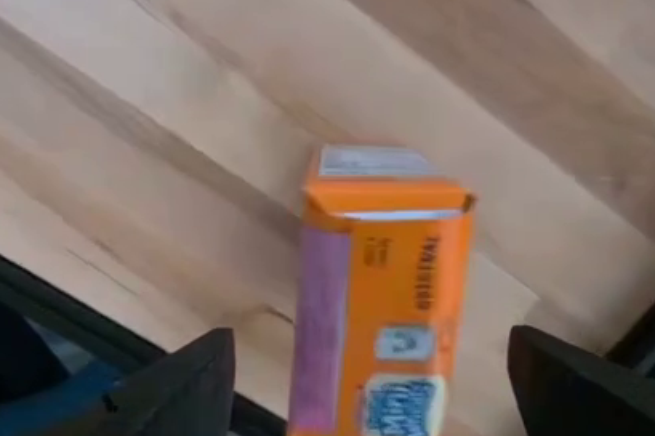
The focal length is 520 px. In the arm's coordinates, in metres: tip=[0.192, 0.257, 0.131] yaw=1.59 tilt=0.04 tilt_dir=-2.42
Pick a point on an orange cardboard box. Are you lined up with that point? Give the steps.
Orange cardboard box: at (378, 316)
Going straight down, the gripper lands at: (374, 313)
Gap right in the image ≈ 0.001 m
Gap up in the image ≈ -0.001 m
Image right, in the arm's axes = (cos(yaw), sin(yaw)) = (cos(1.59), sin(1.59)) = (-0.019, 1.000)
Image up, in the arm's axes = (-sin(yaw), cos(yaw)) = (-1.000, -0.019)
Move = gap right × image right + gap up × image up = 0.001 × (-0.019, 1.000) + (-0.001) × (-1.000, -0.019) = (0.001, 0.001) m
Target = tip + move = (0.192, 0.257) + (0.001, 0.001) = (0.193, 0.258) m
Distance to move = √(0.001² + 0.001²) = 0.001 m
Lined up (within 0.02 m)? 0.001 < 0.02, so yes
